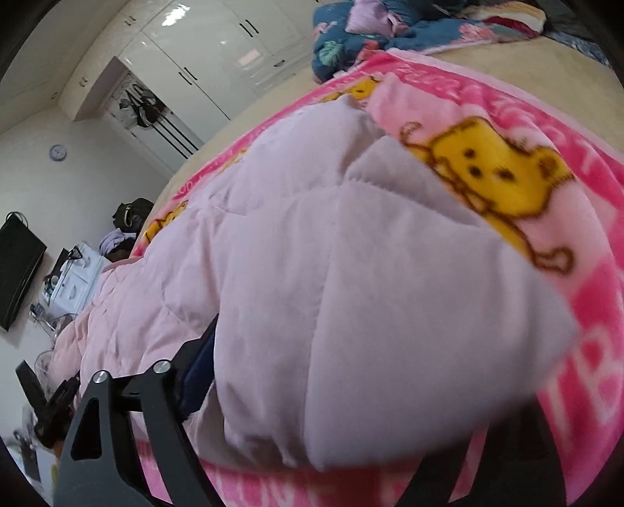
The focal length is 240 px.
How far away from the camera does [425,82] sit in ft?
0.972

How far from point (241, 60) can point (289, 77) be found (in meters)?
0.554

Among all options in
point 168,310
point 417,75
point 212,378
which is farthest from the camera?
point 417,75

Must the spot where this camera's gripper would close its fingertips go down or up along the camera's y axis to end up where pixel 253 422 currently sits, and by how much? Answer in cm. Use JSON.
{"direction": "down", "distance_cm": 2.0}

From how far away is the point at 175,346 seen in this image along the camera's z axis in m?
0.105

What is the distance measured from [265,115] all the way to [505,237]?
94.5 centimetres

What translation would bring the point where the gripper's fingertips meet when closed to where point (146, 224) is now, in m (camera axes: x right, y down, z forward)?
(-0.856, -0.205, 0.903)

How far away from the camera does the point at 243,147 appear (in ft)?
2.015

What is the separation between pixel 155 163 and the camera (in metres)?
2.768

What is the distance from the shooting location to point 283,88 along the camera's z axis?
3.664 ft

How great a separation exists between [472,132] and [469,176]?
2.66 inches

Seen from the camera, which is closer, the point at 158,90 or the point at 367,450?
the point at 367,450

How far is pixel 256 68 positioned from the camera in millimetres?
1855

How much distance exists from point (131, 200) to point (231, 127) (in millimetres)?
1960

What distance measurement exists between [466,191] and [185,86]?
277.6 centimetres

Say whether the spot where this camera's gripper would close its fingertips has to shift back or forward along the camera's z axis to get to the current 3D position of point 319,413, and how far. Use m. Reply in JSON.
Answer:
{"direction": "back", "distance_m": 0.072}

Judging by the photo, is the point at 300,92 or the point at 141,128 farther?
the point at 141,128

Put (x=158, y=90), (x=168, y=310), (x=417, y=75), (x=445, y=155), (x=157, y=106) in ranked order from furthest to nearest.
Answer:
(x=157, y=106)
(x=158, y=90)
(x=417, y=75)
(x=445, y=155)
(x=168, y=310)

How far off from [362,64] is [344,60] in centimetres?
11.4

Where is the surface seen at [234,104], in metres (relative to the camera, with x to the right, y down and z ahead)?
(-0.812, -1.620, 2.096)

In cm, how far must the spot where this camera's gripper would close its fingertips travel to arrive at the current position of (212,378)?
6.6

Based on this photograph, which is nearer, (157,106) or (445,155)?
(445,155)

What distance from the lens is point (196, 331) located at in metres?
0.107

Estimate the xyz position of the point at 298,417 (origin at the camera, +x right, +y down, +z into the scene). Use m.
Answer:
(-0.004, 0.049, 0.061)

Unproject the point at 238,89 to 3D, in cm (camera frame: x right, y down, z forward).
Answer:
(-75.3, -174.6, 198.8)

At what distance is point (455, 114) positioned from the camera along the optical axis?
8.26 inches

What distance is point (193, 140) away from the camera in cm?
275.0
